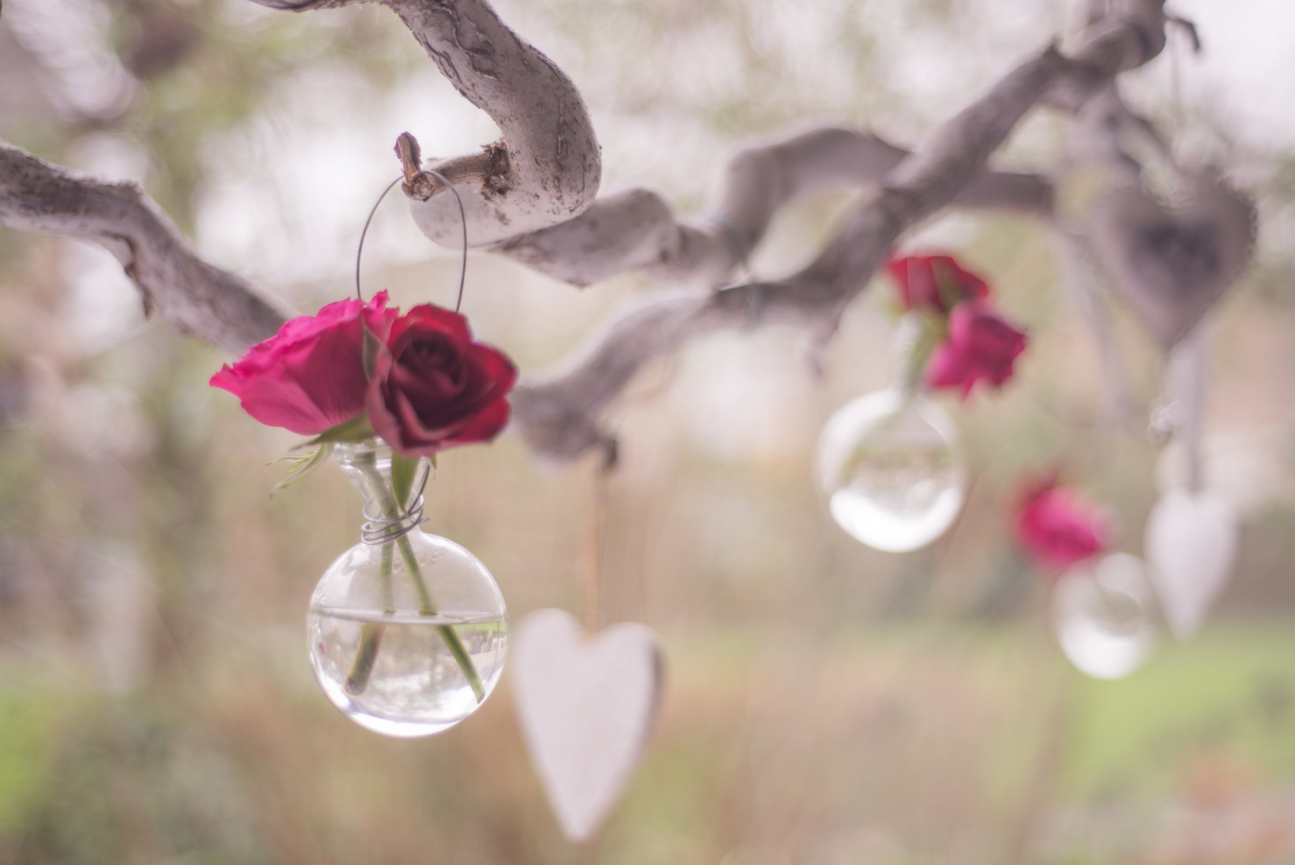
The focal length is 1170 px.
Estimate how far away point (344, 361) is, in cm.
42.9
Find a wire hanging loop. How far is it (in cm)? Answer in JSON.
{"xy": [409, 179], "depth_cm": 42.6}
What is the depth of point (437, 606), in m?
0.459
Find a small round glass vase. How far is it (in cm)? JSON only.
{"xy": [403, 613], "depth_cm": 45.7}
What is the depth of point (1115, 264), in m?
0.762
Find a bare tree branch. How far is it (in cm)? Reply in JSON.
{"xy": [736, 212], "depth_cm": 63.2}
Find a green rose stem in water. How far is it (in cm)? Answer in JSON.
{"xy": [424, 605], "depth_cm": 45.9}
